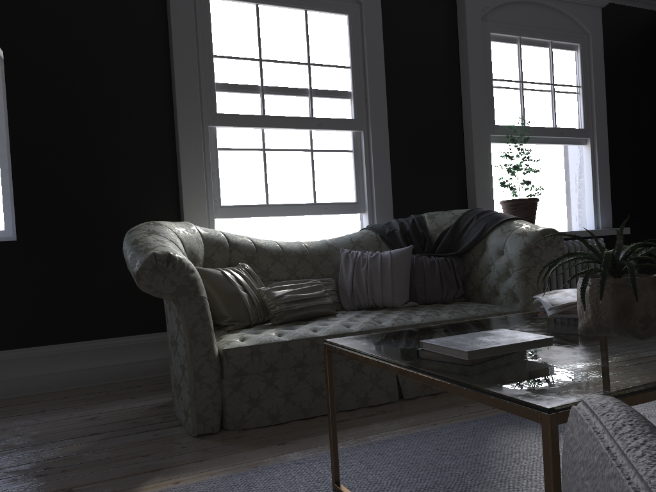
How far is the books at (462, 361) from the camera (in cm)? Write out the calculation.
Endpoints: (416, 351), (522, 355)
True size ≈ 31.6 cm
Size in pixels = √((522 − 416)² + (355 − 351)²) = 106 px
Focal length ≈ 570 px
Depth = focal length × true size / size in pixels = 570 × 31.6 / 106 = 169.9 cm
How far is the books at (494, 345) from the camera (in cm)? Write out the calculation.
Endpoints: (420, 347), (553, 337)
True size ≈ 38.2 cm
Size in pixels = √((553 − 420)² + (347 − 337)²) = 133 px
Depth = focal length × true size / size in pixels = 570 × 38.2 / 133 = 163.7 cm
